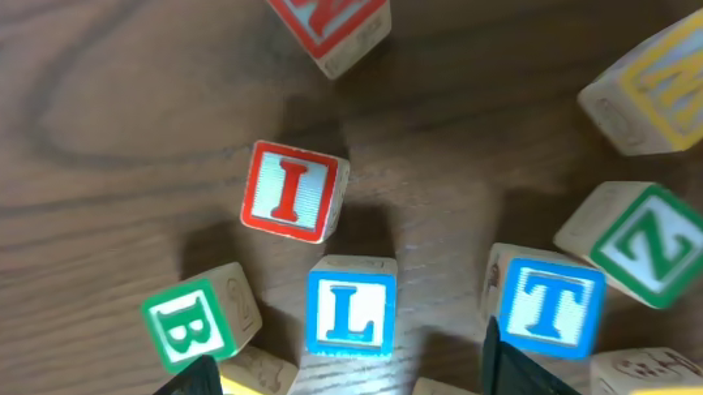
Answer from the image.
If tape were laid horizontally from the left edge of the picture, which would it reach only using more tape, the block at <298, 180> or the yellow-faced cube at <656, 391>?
The yellow-faced cube
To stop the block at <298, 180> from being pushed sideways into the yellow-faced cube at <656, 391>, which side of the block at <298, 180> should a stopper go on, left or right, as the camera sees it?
Right
